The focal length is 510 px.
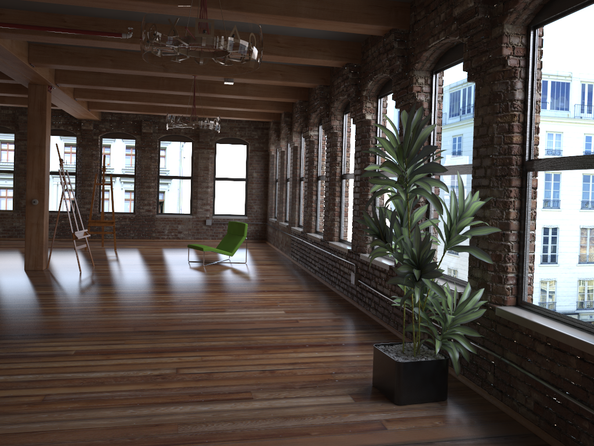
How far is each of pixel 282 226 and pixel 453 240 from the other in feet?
27.8

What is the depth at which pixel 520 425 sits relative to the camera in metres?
3.33

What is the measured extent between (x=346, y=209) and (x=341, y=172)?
1.99 ft

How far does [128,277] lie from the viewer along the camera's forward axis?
26.7 feet

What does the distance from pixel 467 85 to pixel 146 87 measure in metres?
6.05

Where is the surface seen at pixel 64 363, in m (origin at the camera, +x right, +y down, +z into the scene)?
(-1.91, 1.34, 4.21)

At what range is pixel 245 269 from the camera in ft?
30.5

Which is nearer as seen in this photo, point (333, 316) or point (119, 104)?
point (333, 316)

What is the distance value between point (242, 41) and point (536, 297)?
2.60m

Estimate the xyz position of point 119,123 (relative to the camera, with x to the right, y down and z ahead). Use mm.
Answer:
(-4612, -1965, 13330)

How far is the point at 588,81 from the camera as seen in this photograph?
124 inches

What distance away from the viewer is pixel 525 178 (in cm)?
365

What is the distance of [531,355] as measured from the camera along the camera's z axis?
3.30 metres

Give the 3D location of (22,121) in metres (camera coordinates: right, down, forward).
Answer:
(-6.77, -1.91, 12.70)

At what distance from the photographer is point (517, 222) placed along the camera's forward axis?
3691mm

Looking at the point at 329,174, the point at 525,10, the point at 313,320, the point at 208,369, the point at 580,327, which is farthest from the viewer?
the point at 329,174

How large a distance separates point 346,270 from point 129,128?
8.54 meters

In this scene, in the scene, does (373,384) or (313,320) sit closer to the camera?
(373,384)

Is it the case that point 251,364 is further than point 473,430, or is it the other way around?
point 251,364

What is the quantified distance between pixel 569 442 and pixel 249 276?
6.11 metres

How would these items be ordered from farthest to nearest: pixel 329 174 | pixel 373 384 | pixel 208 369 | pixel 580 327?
pixel 329 174, pixel 208 369, pixel 373 384, pixel 580 327

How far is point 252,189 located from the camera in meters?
14.2

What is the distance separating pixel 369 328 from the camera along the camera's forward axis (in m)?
5.58
